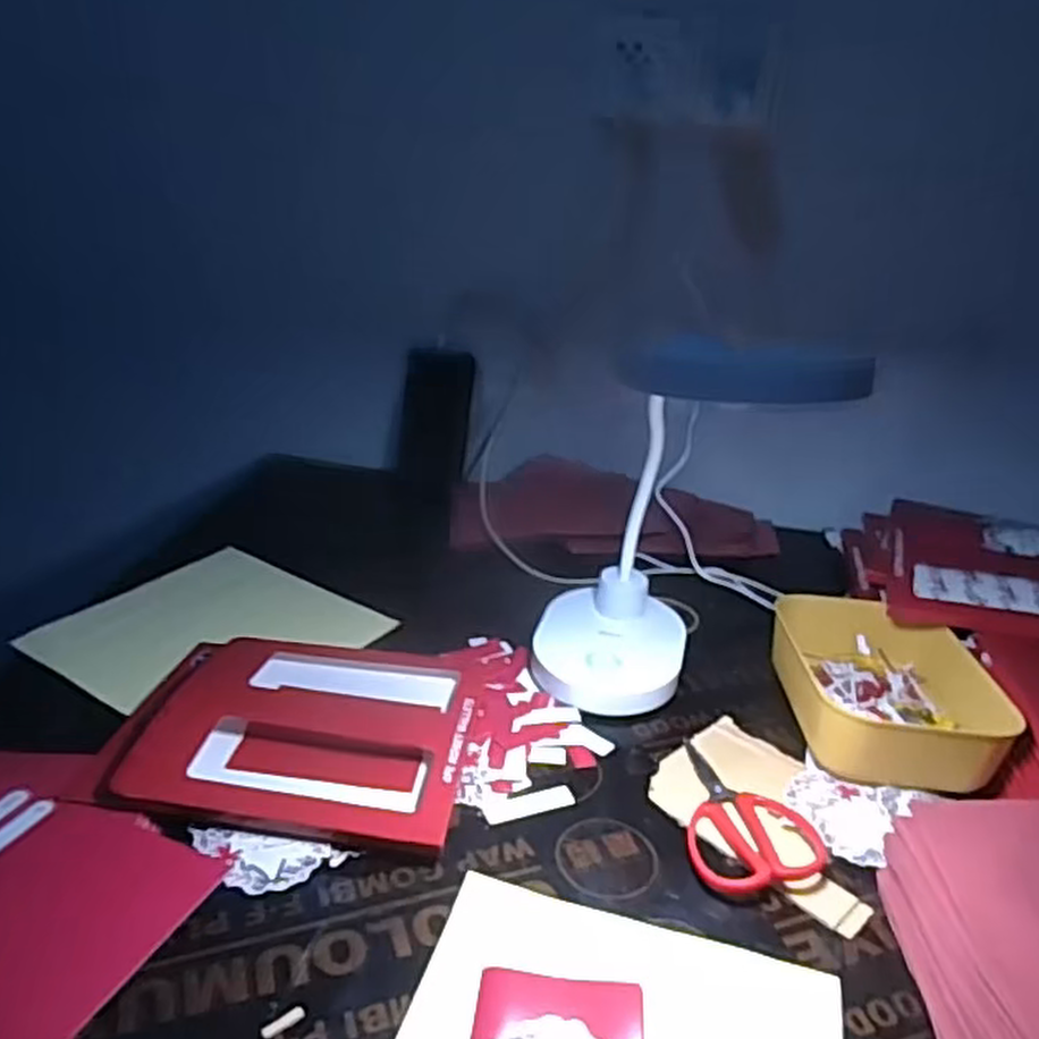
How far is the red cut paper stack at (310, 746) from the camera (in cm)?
61.4
